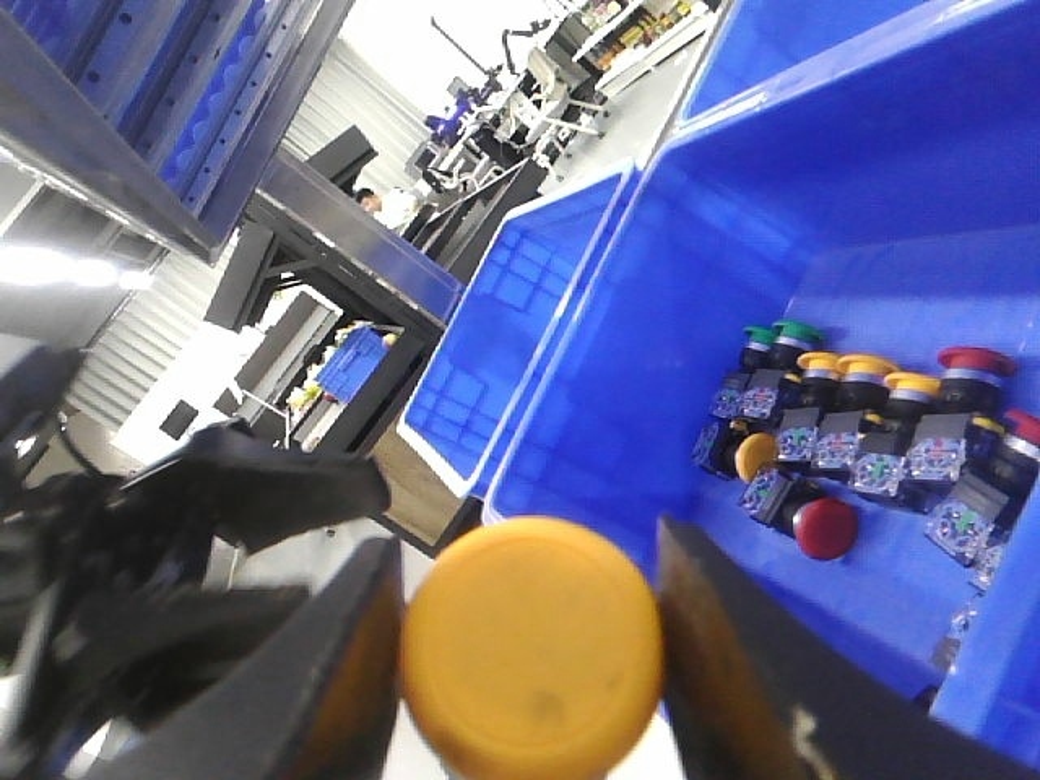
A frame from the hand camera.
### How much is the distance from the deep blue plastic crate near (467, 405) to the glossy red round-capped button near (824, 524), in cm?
63 cm

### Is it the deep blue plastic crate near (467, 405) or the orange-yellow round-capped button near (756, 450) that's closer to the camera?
The orange-yellow round-capped button

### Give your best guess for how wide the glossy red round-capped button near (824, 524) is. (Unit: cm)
4 cm

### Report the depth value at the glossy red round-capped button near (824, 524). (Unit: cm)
48 cm

